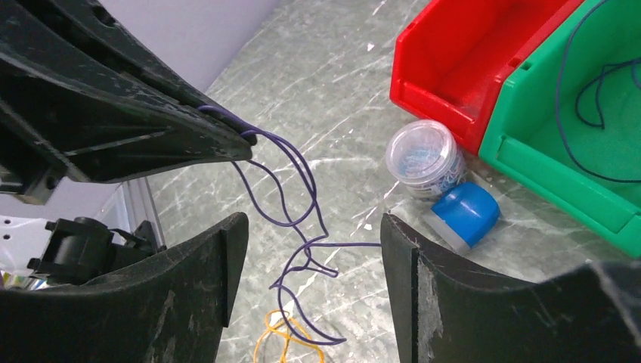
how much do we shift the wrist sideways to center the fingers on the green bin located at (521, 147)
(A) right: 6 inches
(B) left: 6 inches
(A) right: 6 inches
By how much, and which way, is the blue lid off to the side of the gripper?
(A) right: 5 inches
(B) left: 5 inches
(A) right: 5 inches
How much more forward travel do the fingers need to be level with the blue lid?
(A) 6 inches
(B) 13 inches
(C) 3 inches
(C) 3 inches
